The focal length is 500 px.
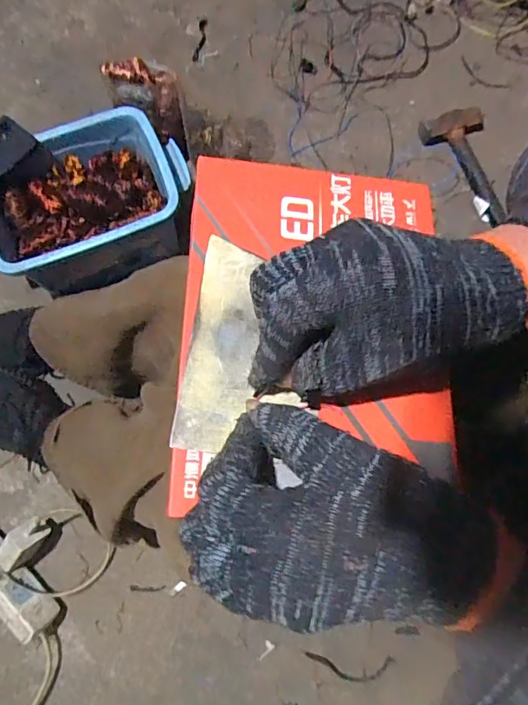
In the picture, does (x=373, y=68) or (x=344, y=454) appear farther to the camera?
(x=373, y=68)

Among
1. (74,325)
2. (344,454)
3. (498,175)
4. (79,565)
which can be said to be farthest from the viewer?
(498,175)

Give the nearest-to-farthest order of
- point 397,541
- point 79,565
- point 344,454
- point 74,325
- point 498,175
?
point 397,541, point 344,454, point 74,325, point 79,565, point 498,175

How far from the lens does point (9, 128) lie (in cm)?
65.3

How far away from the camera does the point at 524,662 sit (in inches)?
7.70

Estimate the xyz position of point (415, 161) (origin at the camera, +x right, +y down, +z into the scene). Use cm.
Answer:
(24.9, -31.4, 82.2)

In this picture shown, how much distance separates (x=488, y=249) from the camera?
0.247 m

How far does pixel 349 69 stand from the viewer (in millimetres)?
834

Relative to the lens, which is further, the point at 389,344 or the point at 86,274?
the point at 86,274

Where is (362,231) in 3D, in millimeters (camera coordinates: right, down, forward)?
(44, -55, 226)

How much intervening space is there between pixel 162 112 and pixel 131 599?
0.682 m

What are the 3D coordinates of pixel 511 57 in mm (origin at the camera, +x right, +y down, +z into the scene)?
(429, -512, 870)

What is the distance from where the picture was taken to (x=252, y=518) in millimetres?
197

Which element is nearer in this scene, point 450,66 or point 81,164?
point 81,164

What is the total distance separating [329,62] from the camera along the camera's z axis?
0.829 metres

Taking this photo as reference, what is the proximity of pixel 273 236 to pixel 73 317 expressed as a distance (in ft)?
0.963

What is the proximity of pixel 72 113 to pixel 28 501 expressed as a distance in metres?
0.644

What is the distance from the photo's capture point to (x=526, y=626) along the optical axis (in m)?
0.195

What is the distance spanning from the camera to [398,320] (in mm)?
224

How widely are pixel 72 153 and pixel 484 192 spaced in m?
0.621

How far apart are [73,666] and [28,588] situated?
121 millimetres

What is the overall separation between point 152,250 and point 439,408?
0.556 metres

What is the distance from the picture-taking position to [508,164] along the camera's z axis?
82.8cm
